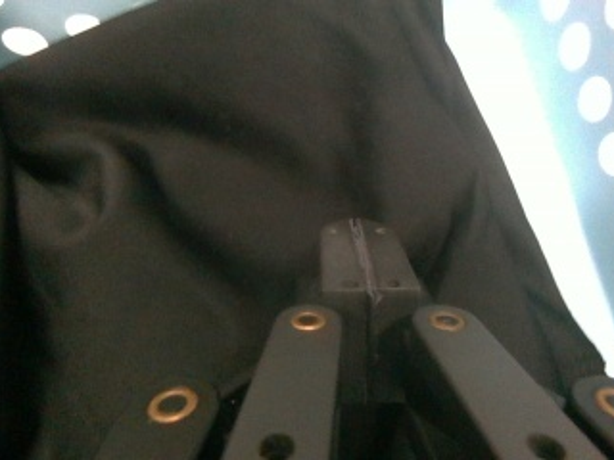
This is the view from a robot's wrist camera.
From the lens, the black cloth at pixel (144, 192) is about 10.1 centimeters away.
The spot at pixel (233, 192) is at a depth of 10.5 centimeters.
The black cloth at pixel (144, 192) lies at a distance from the spot at pixel (279, 390) of about 6.4 centimeters.
